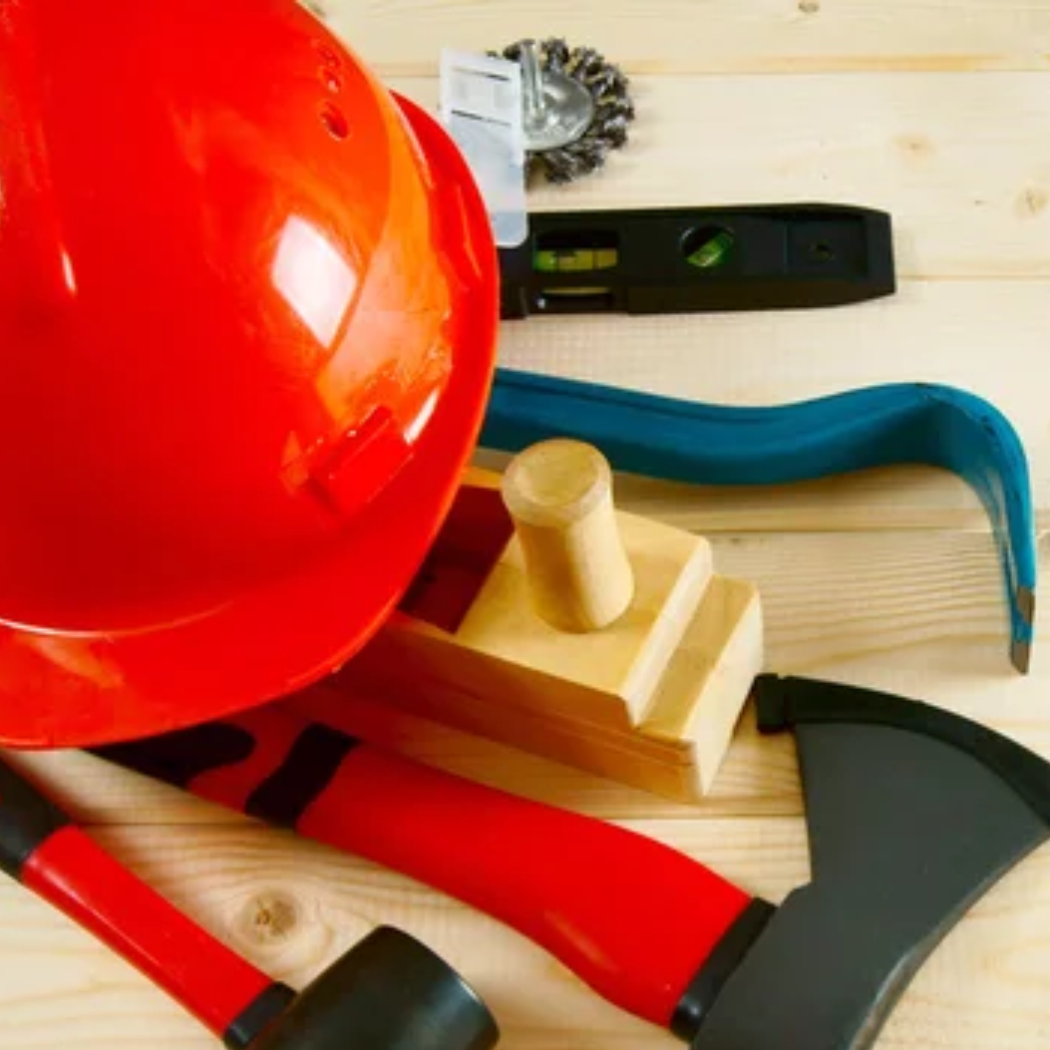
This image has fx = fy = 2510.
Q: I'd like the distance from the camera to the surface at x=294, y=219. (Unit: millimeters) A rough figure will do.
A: About 758 millimetres.
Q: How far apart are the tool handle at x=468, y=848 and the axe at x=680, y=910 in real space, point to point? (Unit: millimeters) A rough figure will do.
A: About 76 millimetres.
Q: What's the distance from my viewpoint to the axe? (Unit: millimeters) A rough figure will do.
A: About 828 millimetres.
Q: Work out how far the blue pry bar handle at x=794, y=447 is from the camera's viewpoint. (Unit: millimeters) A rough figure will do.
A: About 910 millimetres.
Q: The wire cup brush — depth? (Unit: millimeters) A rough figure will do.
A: About 1030 millimetres.
